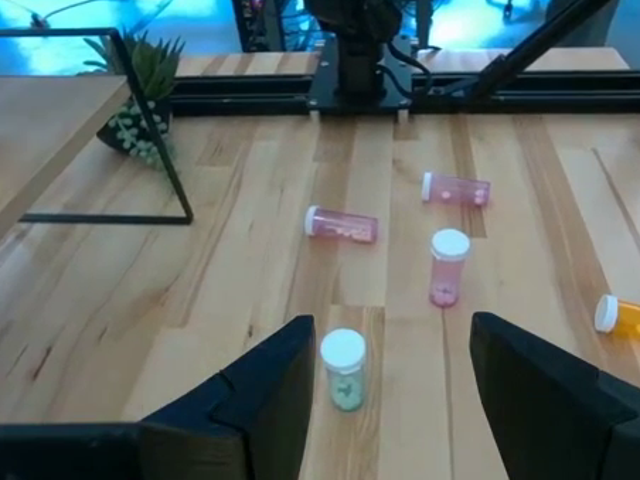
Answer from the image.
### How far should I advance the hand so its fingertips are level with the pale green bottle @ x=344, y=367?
12.7 cm

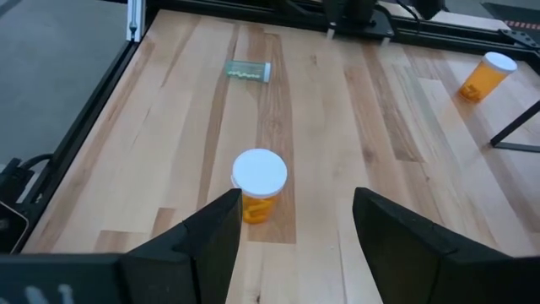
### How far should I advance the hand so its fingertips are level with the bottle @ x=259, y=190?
9.5 cm

